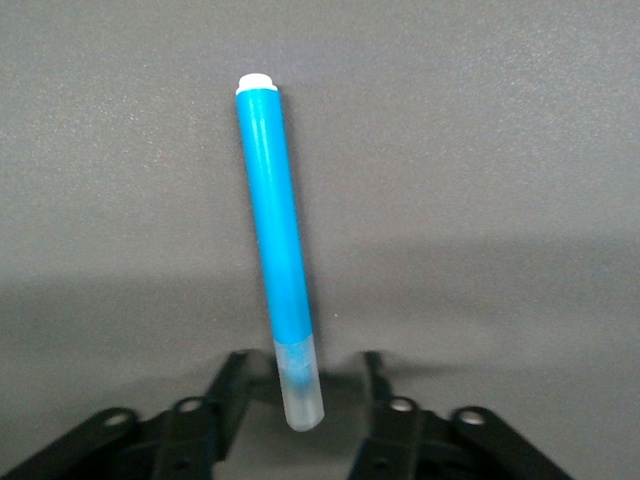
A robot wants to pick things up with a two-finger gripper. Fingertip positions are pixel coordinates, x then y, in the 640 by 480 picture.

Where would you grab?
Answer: [[234, 264], [332, 251]]

